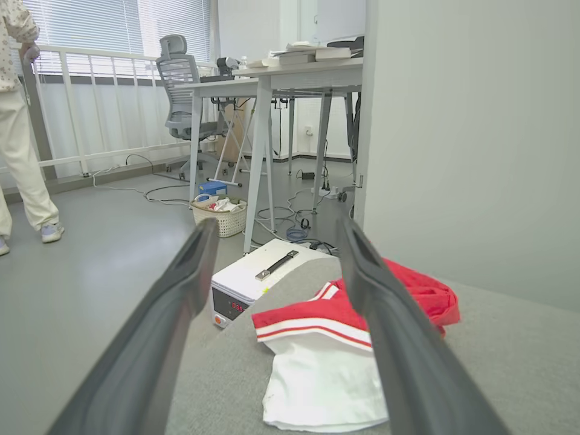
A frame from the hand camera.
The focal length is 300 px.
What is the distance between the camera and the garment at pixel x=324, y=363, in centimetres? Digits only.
31.5
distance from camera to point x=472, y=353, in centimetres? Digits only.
35.2
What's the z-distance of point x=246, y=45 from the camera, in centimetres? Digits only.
323.1
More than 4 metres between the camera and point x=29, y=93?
No.
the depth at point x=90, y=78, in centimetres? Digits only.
236.3
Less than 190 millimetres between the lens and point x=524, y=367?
No.
